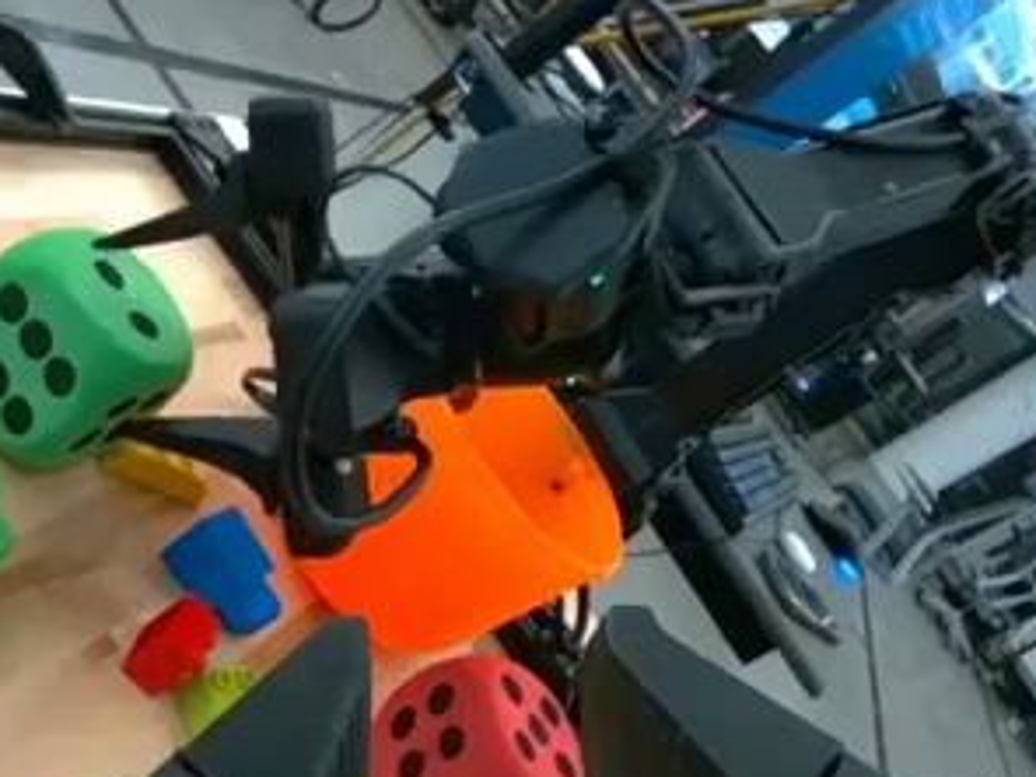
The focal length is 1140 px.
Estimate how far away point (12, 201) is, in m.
0.62
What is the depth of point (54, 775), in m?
0.42
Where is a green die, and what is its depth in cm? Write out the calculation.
Position in the image: (61, 330)
Endpoints: (3, 258), (116, 426)
Span in pixels = √((116 − 3)² + (426 − 258)²) = 202 px
Actual span ≈ 8.5 cm
Distance = focal length × actual span / span in pixels = 1140 × 8.5 / 202 = 48.0 cm
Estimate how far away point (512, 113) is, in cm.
123.3
